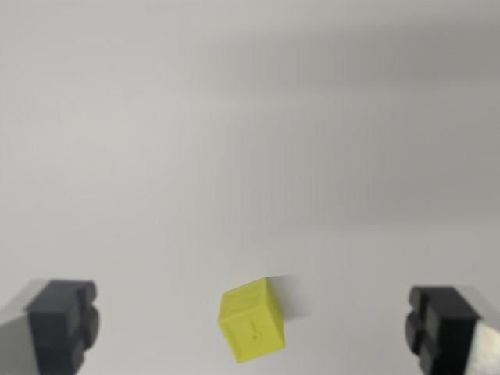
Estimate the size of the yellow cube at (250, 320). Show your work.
Physical size ≈ 7.2 cm
Endpoints: (238, 288), (263, 353)
Apparent size = √((263 − 238)² + (353 − 288)²) = 70 px
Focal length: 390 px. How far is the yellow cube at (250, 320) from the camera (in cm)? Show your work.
Depth = focal length × physical size ÷ apparent size = 390 × 7.2 ÷ 70 = 40.1 cm
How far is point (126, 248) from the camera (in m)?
0.435
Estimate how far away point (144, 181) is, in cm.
41.5
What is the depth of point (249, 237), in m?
0.433
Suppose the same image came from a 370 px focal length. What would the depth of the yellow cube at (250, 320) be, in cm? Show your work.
Depth = focal length × physical size ÷ apparent size = 370 × 7.2 ÷ 70 = 38.1 cm
